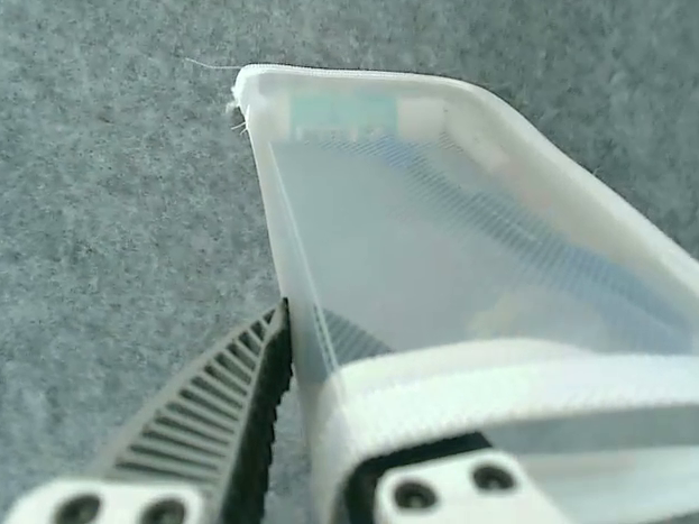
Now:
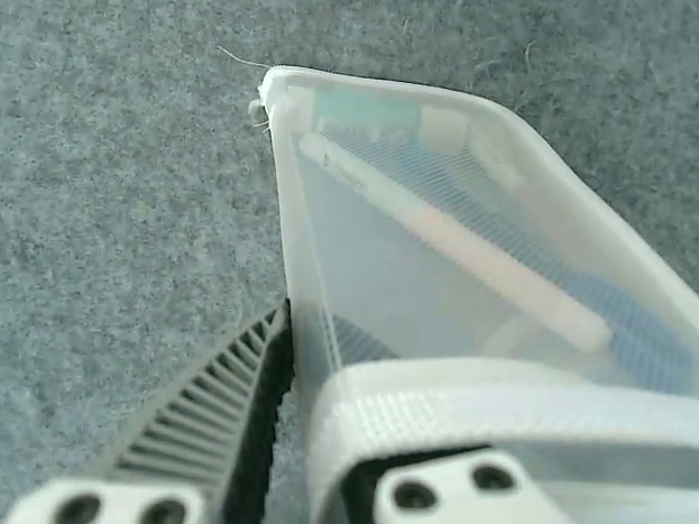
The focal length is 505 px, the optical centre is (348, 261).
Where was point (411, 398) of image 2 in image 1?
moved
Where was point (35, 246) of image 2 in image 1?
[88, 251]
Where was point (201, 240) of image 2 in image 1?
[252, 282]
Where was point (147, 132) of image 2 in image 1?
[228, 168]
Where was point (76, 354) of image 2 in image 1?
[100, 367]
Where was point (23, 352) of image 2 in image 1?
[45, 354]
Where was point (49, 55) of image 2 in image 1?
[153, 73]
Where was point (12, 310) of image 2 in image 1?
[47, 309]
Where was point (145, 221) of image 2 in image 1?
[203, 251]
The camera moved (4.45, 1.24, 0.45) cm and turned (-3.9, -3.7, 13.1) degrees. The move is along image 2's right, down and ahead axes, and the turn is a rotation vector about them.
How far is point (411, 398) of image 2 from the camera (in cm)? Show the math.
Same point in image 1: it moved, so can't triangulate
Estimated depth ≈ 9.2 cm
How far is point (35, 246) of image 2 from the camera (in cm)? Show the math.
Same point in image 1: (88, 251)
Lens distortion: small
With the camera's turn undone = (88, 251) rotated by (3.9, 3.7, -13.1) degrees = (128, 271)
Shift in x = 128 − 35 = 93 px
Pixels from centre = 128 − 348 = -220 px
Depth = (focal length × move right − pixels from centre × move ahead) ÷ shift = (505 × 4.45 − (-220) × 0.45) ÷ 93 = (2247.25 − (-99)) ÷ 93 = 2346.25 ÷ 93 = 25.2 cm
